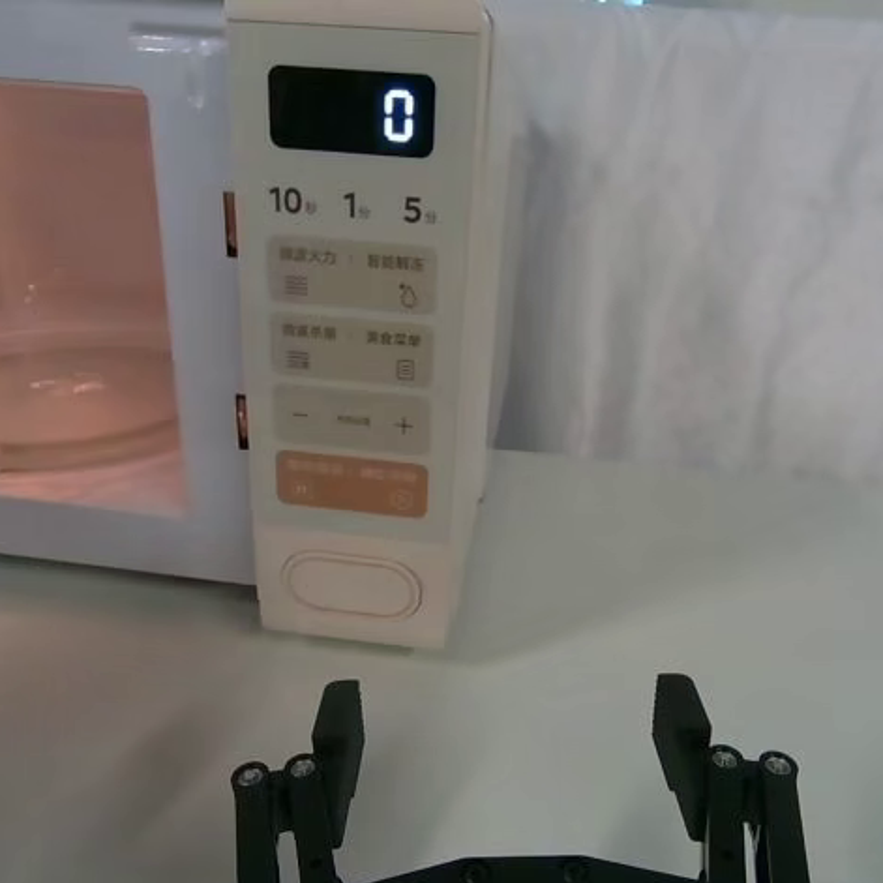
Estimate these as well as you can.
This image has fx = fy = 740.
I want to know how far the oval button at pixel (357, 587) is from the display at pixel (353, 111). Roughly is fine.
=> 18 centimeters
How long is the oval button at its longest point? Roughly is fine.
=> 6 centimeters
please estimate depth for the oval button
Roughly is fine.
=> 30 centimeters
